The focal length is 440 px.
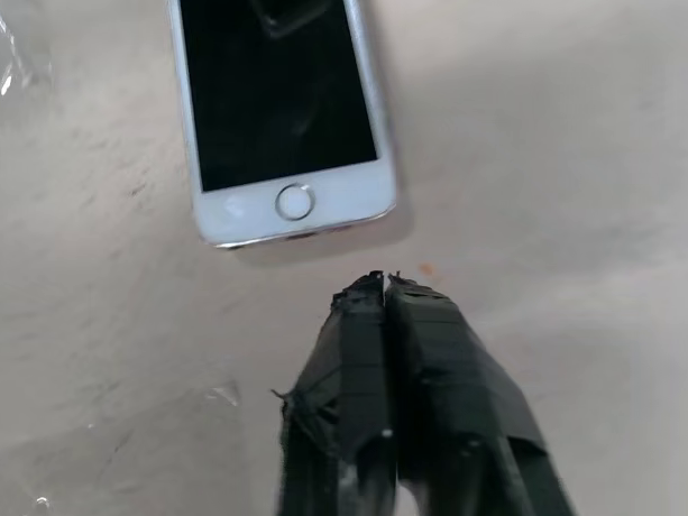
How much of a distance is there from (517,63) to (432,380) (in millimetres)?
117

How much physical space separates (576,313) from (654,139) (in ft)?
0.19

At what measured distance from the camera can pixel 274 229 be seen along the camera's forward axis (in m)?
0.13

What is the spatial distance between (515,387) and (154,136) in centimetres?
12.5

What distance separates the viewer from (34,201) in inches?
5.40

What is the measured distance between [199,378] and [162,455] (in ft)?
0.08

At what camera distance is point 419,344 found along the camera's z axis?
67 millimetres

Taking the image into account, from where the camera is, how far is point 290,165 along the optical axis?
12.8 cm

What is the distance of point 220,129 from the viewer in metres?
0.13

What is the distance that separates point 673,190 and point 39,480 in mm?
210

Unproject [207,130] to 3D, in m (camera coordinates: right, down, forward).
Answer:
(-0.041, -0.038, 0.131)

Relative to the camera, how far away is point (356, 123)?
0.13 m

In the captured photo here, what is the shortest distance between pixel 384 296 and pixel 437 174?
59mm

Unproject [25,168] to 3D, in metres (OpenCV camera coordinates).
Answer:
(-0.101, -0.028, 0.138)

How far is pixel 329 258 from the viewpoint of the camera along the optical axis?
0.429 feet

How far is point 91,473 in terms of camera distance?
131 mm

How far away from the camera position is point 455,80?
0.450 feet

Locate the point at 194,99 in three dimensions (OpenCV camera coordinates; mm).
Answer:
(-45, -48, 132)
